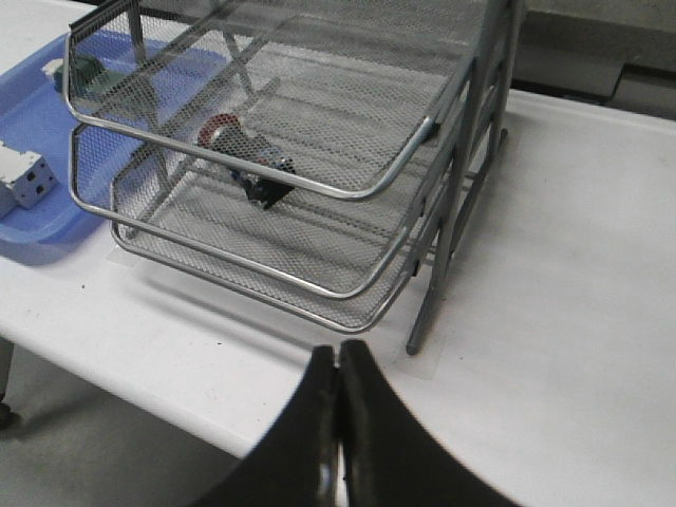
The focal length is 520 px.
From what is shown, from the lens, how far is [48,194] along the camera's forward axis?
53.4 cm

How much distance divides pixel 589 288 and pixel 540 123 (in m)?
0.216

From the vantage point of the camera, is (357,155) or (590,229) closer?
(357,155)

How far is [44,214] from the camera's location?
0.517m

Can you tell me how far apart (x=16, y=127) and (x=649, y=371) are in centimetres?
67.8

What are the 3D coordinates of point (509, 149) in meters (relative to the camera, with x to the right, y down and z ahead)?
(0.179, -0.094, 0.535)

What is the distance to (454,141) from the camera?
339 millimetres

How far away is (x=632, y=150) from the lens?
1.714ft

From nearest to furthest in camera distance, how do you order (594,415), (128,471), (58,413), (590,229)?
(594,415)
(590,229)
(128,471)
(58,413)

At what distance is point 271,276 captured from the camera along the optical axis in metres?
0.354

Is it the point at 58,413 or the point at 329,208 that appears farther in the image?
the point at 58,413

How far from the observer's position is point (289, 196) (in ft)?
1.618

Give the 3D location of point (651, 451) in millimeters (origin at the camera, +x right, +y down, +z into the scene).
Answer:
(203, 135, 336)

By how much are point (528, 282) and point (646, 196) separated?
0.518 ft

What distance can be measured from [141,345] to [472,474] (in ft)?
1.276

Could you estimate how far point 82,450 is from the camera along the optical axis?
43.46 inches

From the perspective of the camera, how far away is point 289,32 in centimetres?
42.0

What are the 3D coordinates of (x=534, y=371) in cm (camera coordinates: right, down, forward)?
(14.4, 9.4, 37.7)

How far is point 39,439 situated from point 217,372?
97.2 cm

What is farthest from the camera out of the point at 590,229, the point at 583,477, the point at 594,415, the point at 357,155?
the point at 590,229

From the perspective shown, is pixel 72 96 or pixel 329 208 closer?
pixel 72 96

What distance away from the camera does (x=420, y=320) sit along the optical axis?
39.7 centimetres

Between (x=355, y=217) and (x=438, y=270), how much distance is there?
0.101m
